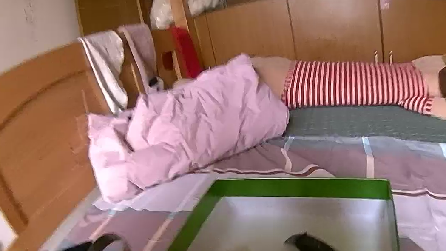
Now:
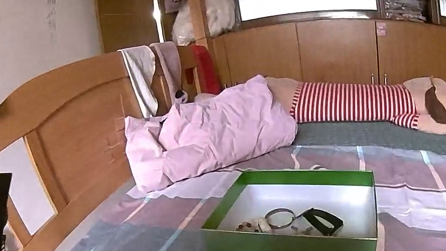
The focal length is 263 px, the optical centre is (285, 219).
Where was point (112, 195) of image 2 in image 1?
[76, 208]
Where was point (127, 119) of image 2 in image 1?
[91, 117]
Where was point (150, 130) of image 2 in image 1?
[115, 128]
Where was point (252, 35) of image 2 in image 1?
[238, 12]
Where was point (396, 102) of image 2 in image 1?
[405, 84]
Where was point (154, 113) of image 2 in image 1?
[123, 107]
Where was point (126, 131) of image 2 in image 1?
[90, 131]
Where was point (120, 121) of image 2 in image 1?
[83, 120]
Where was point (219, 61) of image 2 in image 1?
[202, 43]
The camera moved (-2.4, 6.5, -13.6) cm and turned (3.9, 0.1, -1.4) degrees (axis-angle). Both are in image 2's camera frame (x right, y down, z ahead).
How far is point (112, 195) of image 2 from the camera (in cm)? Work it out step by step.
Same point in image 1: (76, 208)
Lens distortion: too large to triangulate
Depth ≈ 68.0 cm
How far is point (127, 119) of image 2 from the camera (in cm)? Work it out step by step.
Same point in image 1: (91, 117)
Lens distortion: too large to triangulate
Depth ≈ 69.3 cm
